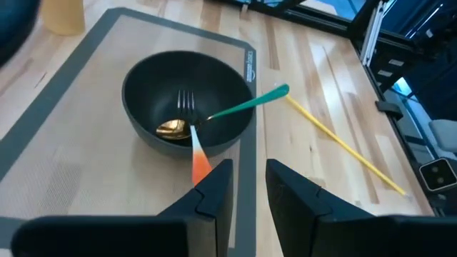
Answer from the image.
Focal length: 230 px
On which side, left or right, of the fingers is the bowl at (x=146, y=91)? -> left
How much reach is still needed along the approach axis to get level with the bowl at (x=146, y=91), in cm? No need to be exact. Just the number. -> 20
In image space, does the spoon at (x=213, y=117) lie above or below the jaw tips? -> above
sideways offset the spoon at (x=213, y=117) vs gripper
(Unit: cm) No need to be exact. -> left by 3
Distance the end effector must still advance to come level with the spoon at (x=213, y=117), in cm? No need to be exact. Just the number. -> 20
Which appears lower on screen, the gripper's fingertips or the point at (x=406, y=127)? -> the gripper's fingertips
